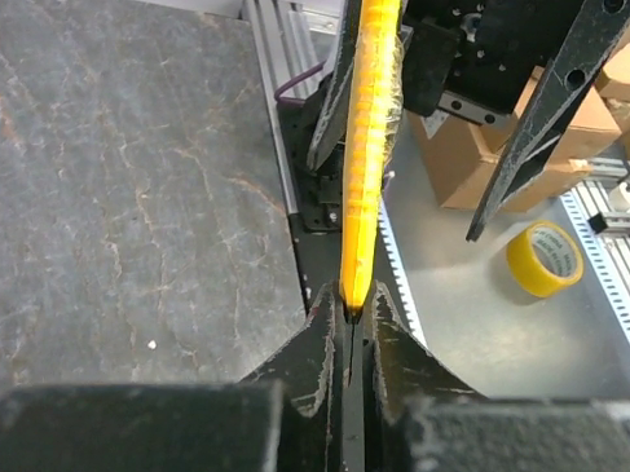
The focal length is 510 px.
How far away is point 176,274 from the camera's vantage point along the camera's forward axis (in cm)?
50.7

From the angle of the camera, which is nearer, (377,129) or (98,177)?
(377,129)

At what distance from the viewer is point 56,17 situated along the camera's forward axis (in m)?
0.61

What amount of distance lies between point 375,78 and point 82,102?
531 millimetres

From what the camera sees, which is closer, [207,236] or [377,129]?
[377,129]

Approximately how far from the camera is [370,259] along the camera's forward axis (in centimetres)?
12.6

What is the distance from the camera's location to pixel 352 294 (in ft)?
0.41

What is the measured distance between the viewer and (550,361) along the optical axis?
611 mm

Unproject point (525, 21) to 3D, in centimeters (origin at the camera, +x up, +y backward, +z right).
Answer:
(10.0, -22.5, 9.8)

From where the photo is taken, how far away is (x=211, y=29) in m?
0.70

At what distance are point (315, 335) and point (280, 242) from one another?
0.47m

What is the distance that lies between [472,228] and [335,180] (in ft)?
1.29

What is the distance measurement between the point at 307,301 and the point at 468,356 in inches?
7.88

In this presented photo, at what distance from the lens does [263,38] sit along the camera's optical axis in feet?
2.37

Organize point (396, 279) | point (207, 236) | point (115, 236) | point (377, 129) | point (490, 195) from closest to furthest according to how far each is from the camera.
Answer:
point (377, 129), point (490, 195), point (115, 236), point (207, 236), point (396, 279)

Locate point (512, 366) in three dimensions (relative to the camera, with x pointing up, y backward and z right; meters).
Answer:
(-0.156, -0.587, 0.236)

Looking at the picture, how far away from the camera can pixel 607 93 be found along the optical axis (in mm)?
692

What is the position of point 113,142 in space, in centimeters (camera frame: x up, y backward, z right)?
(9.9, -55.6, -21.3)

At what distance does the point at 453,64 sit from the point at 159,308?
0.35 metres

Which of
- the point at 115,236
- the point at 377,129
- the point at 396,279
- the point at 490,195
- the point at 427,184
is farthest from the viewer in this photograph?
the point at 427,184

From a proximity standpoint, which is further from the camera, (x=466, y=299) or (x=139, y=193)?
(x=466, y=299)

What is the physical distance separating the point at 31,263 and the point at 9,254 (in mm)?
19

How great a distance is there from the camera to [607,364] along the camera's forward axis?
2.106 feet
